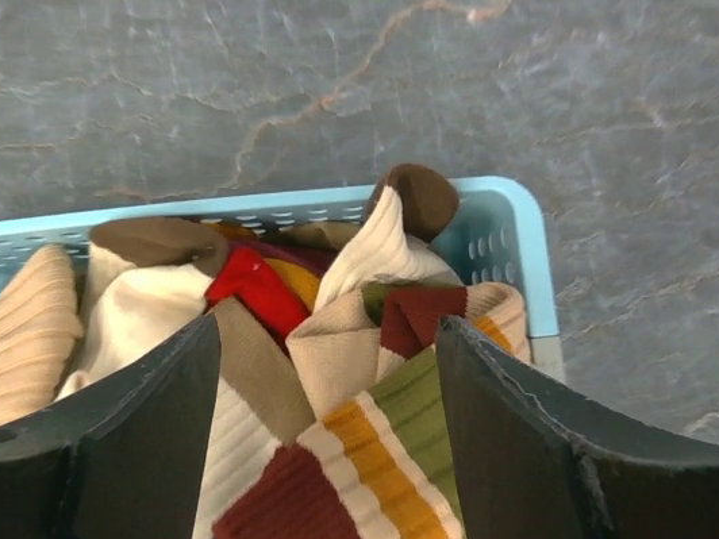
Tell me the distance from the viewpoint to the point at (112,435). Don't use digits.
seventy-six millimetres
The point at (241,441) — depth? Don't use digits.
two hundred ten millimetres
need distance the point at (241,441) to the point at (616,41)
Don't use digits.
two hundred ninety-three millimetres
